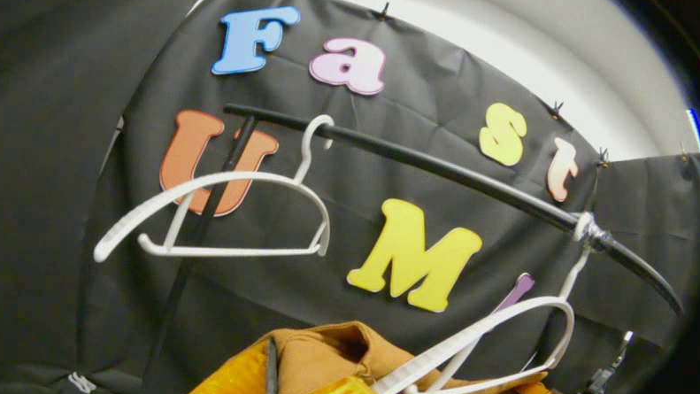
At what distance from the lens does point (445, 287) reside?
28.40 inches

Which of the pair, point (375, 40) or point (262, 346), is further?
point (375, 40)

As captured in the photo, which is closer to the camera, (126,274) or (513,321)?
(126,274)

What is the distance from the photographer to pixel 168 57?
0.62 metres

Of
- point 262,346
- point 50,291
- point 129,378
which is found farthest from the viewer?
point 129,378

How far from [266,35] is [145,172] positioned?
0.59 m

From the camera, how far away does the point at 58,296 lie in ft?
1.36

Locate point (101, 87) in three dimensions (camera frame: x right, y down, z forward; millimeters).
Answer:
(-615, -356, 471)

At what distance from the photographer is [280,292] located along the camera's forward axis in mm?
642

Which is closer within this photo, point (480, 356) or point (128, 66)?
point (128, 66)

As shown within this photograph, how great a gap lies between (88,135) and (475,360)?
4.534ft

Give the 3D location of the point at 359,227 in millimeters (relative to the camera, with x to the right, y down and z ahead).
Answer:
(25, 86, 698)

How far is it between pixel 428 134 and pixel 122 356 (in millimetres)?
1267

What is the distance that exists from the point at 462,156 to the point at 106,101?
3.281 feet

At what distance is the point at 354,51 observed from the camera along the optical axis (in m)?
0.77

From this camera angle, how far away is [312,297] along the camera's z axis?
0.66m

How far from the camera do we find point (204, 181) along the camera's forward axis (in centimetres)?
16.5

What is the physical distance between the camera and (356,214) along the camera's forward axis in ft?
2.30

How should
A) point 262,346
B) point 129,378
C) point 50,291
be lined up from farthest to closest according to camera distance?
point 129,378, point 50,291, point 262,346

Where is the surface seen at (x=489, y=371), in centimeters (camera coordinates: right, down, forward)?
(51.9, 62.6, 69.4)

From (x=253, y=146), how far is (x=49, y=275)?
71.2 cm

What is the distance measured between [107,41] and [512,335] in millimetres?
1567

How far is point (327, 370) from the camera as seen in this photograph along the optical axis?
0.313 feet
